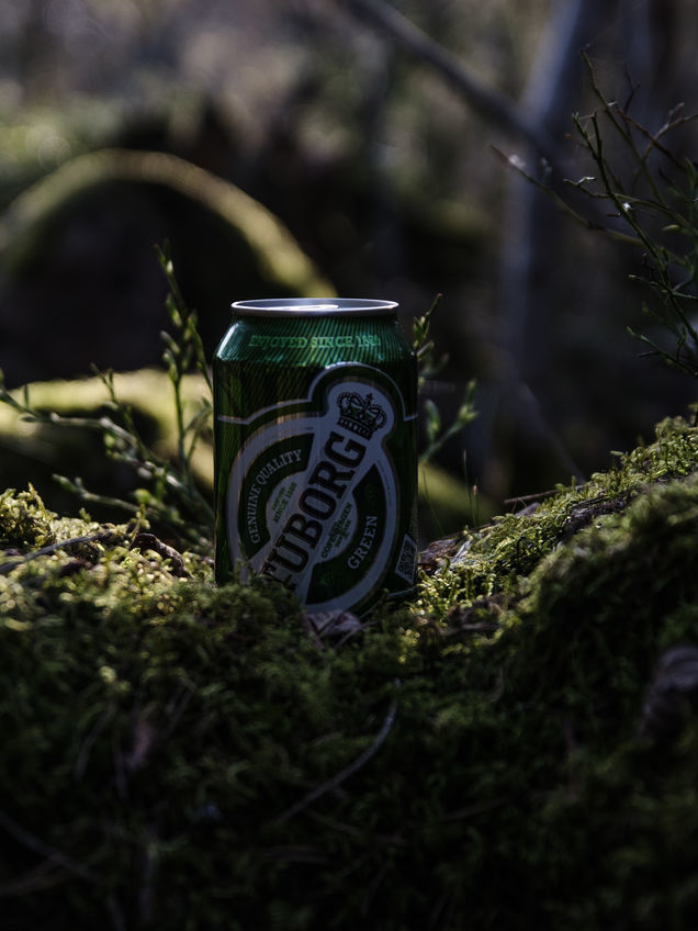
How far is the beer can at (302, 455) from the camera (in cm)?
71.0
